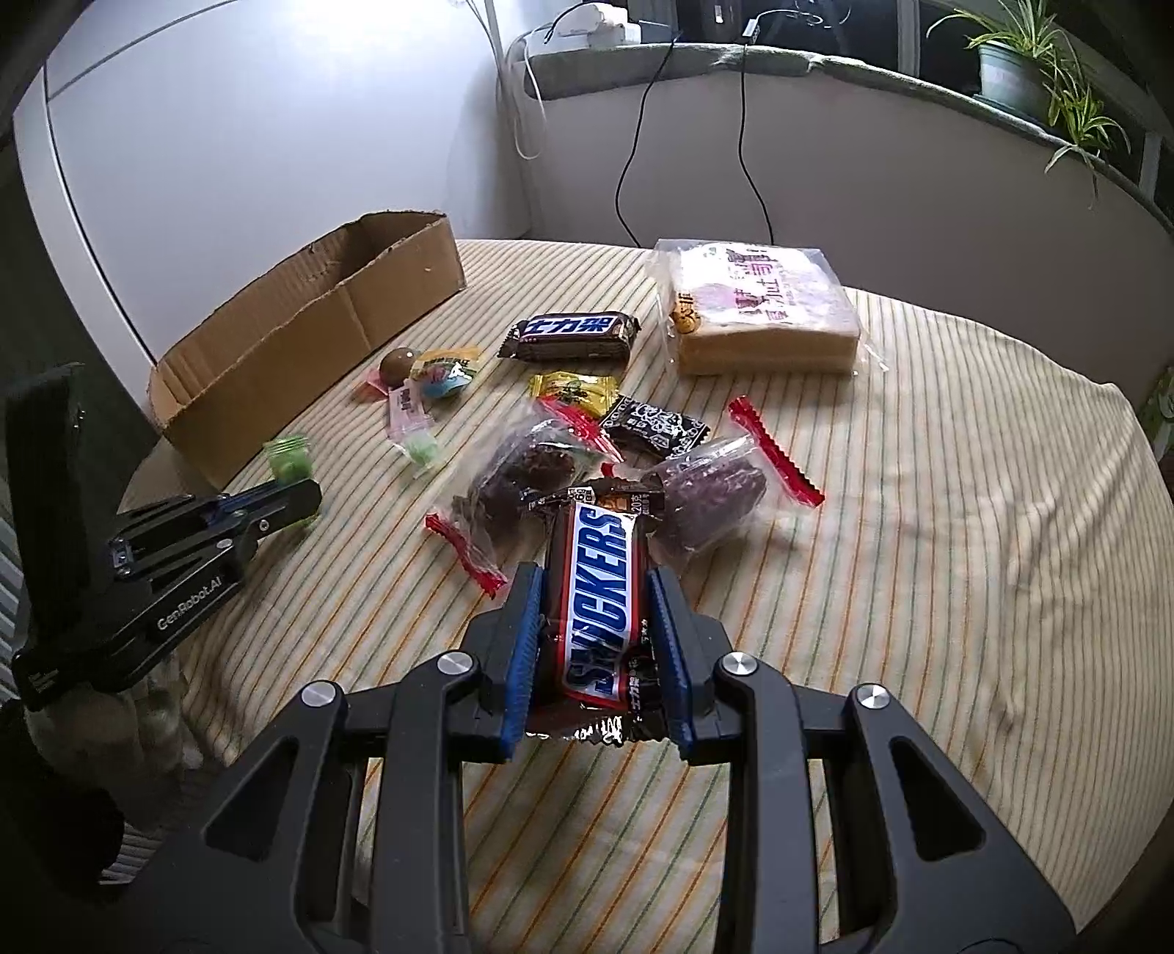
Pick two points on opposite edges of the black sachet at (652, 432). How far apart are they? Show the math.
Real size: about 2.4 cm
Opposite edges: (645, 456), (661, 408)
Size in the image = sqrt((661 - 645)^2 + (456 - 408)^2) = 51 px
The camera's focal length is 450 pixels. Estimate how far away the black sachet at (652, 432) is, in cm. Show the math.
Depth = focal length * real size / size in the image = 450 * 2.4 / 51 = 21.2 cm
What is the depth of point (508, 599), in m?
0.09
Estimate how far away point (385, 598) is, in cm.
16.9
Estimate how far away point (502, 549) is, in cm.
17.4
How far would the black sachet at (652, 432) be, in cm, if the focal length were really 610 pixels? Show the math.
Depth = focal length * real size / size in the image = 610 * 2.4 / 51 = 28.7 cm
